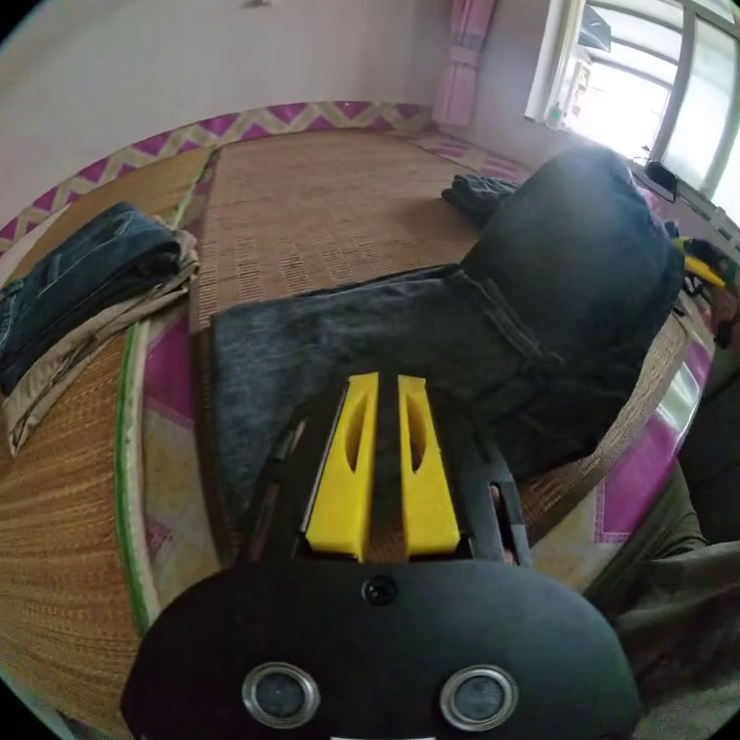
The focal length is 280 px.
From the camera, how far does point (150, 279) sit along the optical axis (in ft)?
1.152

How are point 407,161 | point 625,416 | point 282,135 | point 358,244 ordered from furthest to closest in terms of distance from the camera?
point 282,135
point 407,161
point 358,244
point 625,416

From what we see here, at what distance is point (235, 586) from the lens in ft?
0.151

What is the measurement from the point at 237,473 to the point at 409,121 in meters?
2.482

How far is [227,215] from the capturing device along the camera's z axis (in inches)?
23.74

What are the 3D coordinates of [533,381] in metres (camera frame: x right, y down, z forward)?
(0.204, 0.014, 0.316)

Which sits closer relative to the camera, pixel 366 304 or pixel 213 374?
pixel 213 374

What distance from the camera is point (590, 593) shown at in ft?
0.610

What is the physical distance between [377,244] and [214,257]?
31.8cm

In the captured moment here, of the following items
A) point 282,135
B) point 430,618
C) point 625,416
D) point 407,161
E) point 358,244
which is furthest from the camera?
point 282,135

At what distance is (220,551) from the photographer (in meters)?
0.220

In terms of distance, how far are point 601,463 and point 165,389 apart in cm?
57.4

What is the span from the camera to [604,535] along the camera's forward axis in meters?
0.223

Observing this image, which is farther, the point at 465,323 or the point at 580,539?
the point at 465,323

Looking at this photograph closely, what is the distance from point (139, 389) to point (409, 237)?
54.9cm

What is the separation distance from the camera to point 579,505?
244mm

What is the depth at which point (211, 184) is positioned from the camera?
793 mm

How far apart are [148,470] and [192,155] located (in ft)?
5.971

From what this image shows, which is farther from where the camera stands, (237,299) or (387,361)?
(237,299)

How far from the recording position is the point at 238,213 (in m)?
0.609

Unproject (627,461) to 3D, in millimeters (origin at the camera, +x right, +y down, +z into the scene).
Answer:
(347, 124, 269)

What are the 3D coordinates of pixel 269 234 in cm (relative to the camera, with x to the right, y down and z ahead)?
(-21.3, -28.2, 53.3)

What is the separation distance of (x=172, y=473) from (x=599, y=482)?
1.654ft
